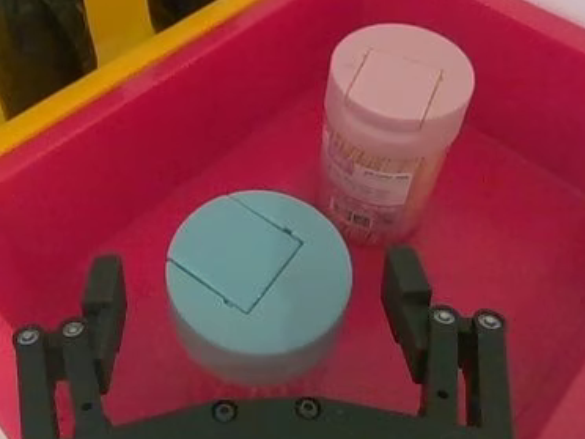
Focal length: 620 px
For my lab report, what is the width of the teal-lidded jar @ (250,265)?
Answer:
The real width of the teal-lidded jar @ (250,265) is roughly 47mm.
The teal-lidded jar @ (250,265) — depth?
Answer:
The distance from the camera to the teal-lidded jar @ (250,265) is 160mm.
